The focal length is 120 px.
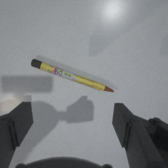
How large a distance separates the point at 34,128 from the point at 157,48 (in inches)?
9.71

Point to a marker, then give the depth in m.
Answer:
(70,75), 0.177 m

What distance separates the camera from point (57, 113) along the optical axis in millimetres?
209

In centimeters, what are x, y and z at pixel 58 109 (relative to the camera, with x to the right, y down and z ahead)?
(-4.4, 4.4, 20.6)

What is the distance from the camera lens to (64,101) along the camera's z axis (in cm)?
20.2

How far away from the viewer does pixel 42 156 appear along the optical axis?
0.782 feet

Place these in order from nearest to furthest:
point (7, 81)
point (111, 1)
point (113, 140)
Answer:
1. point (111, 1)
2. point (7, 81)
3. point (113, 140)

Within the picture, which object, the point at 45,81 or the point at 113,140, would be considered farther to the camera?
the point at 113,140

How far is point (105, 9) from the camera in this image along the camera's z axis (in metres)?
0.162

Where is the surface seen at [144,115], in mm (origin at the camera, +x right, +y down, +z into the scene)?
(112, 59, 222)

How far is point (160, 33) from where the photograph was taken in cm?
17.7

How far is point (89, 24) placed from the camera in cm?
16.6

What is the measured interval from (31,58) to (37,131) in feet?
0.437

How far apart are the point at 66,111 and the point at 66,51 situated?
0.102 m

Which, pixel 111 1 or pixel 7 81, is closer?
pixel 111 1

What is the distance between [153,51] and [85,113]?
0.489 ft

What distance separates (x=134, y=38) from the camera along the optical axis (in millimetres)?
177

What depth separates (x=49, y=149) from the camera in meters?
0.234
